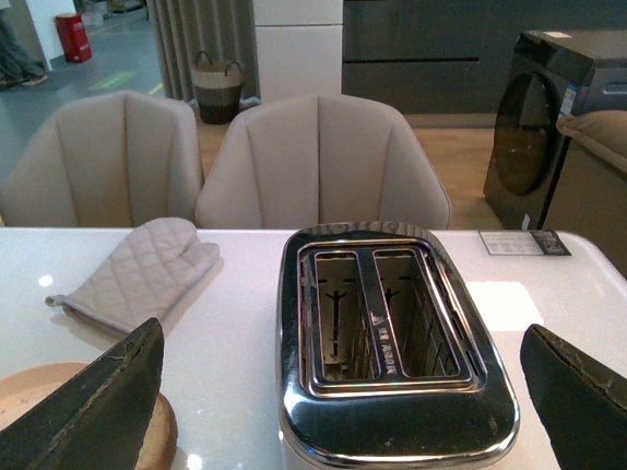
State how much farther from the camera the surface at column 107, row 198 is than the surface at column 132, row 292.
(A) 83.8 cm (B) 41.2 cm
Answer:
B
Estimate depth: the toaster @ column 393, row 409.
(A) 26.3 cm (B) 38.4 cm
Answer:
A
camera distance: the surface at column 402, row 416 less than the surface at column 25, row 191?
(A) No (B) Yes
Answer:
B
